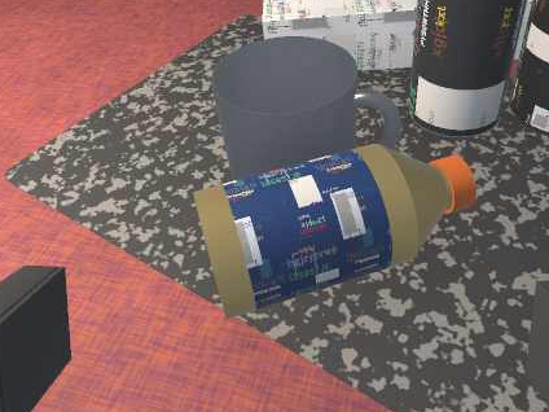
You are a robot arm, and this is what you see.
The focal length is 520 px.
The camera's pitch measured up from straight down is 44°.
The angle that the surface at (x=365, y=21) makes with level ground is 90°.
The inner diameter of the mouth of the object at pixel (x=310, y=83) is 85 mm.
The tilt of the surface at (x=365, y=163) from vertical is 89°.
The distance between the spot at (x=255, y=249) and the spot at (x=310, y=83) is 162 mm.
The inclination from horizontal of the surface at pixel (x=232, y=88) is 90°.
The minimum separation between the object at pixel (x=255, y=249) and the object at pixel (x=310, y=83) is 9 mm.
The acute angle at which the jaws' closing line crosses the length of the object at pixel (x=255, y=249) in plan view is 19°.
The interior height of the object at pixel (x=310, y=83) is 70 mm.
